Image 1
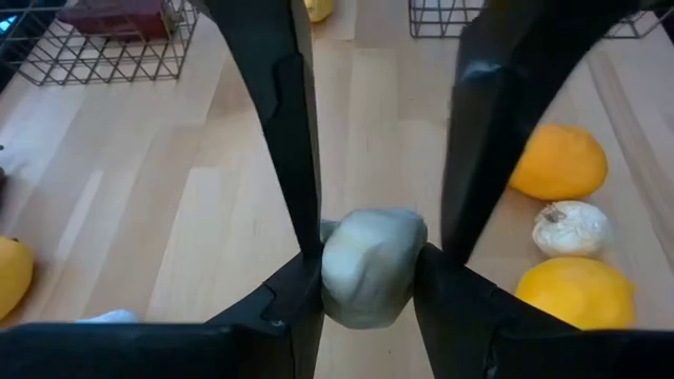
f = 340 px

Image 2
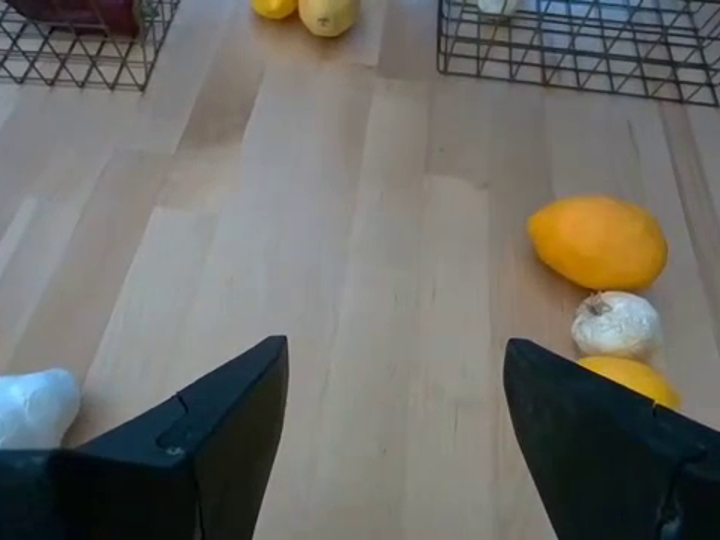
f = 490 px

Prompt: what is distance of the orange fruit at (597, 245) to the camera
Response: The camera is 28.6 cm from the orange fruit at (597, 245).

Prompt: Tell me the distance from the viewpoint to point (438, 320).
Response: Around 30.3 cm.

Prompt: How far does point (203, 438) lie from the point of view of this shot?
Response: 6.3 cm from the camera.

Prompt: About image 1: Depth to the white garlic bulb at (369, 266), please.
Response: Maybe 8.1 cm.

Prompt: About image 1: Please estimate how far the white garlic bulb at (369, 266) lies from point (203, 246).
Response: Around 22.0 cm.

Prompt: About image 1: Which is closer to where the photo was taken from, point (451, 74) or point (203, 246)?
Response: It's point (203, 246).

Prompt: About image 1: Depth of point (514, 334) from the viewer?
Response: The depth is 5.3 cm.

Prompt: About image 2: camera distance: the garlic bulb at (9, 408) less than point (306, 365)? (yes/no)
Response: yes

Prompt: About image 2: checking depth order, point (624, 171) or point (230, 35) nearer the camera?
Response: point (624, 171)

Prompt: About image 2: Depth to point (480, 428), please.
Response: Somewhere near 27.2 cm.

